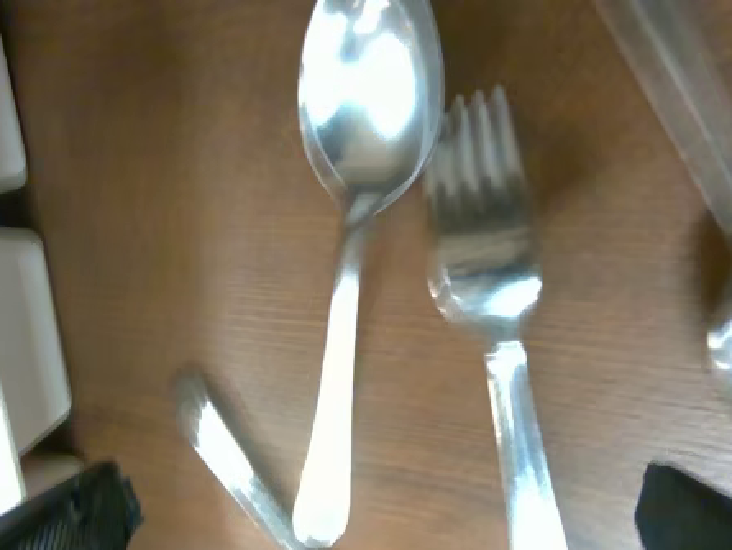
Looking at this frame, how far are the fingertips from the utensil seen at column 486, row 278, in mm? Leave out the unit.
89
